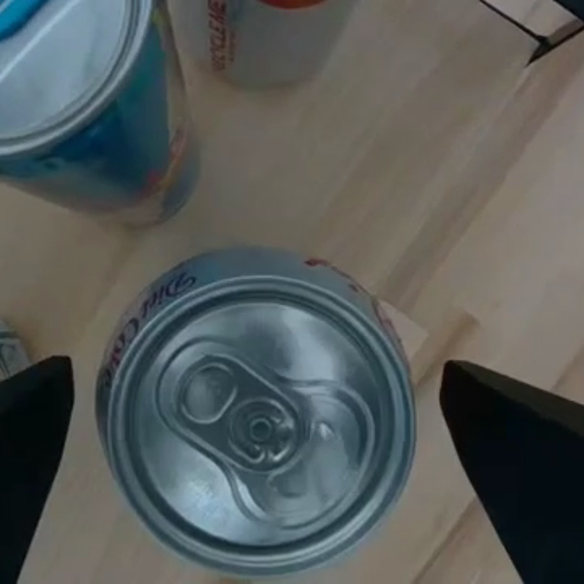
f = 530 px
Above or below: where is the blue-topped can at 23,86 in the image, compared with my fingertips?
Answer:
Above
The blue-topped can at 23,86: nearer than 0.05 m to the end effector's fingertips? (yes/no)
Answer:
No
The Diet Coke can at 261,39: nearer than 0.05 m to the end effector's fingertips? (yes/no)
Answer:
No
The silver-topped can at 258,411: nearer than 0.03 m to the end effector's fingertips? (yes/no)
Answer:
Yes
